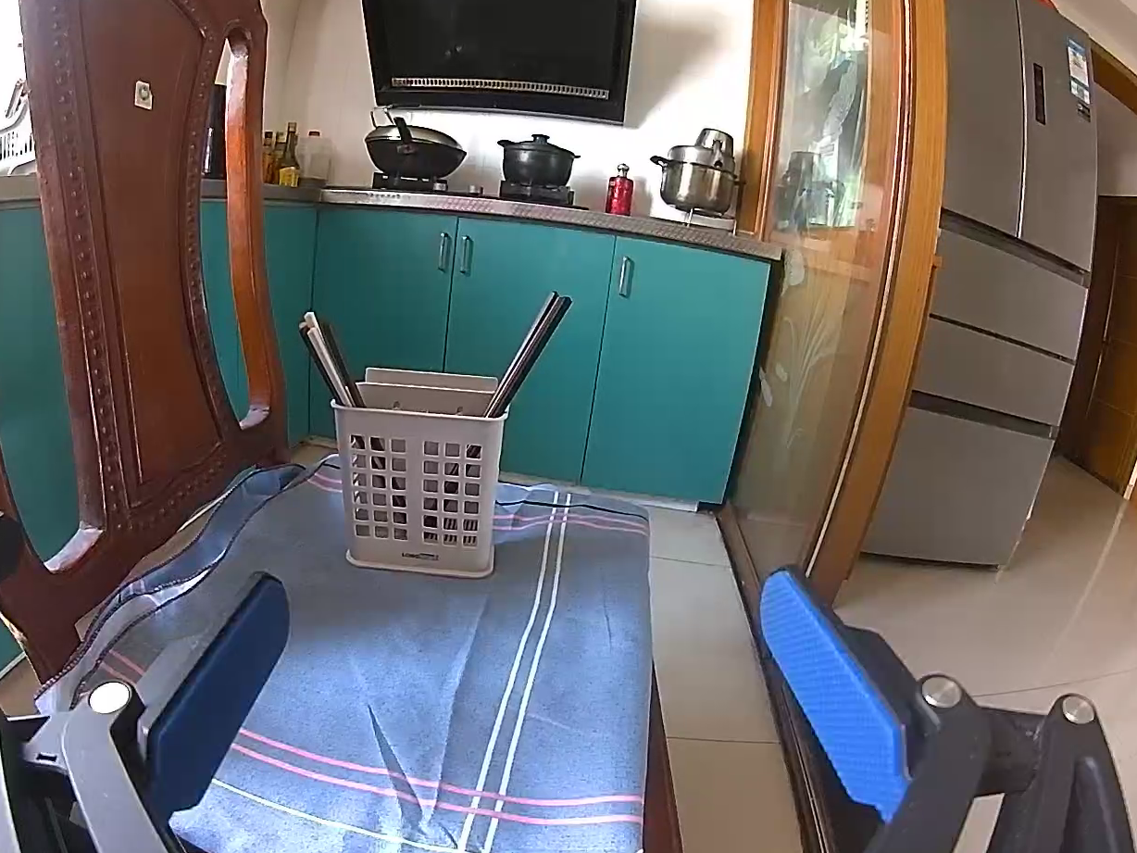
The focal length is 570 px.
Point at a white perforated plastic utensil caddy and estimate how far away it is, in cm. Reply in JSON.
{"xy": [421, 465], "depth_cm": 47.0}
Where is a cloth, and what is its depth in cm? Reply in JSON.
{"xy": [436, 761], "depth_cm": 29.8}
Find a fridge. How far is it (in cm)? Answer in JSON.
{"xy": [997, 352], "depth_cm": 119.0}
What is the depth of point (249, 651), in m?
0.088
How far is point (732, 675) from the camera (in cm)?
100.1
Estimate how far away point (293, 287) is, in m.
1.453
